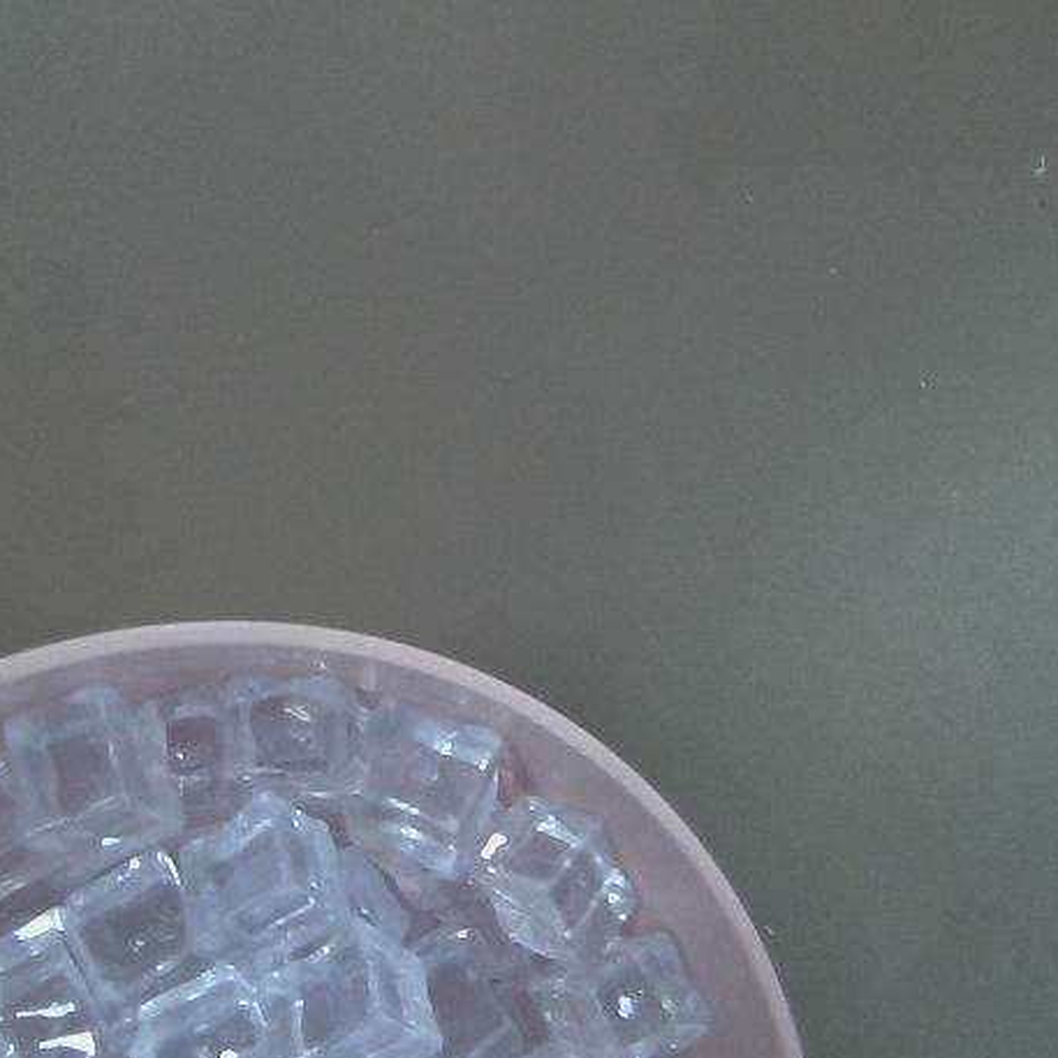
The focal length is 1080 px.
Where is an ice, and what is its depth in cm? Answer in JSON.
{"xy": [626, 1012], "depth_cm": 19.8}
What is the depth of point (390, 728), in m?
0.19
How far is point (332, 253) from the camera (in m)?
0.27
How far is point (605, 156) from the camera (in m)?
0.29
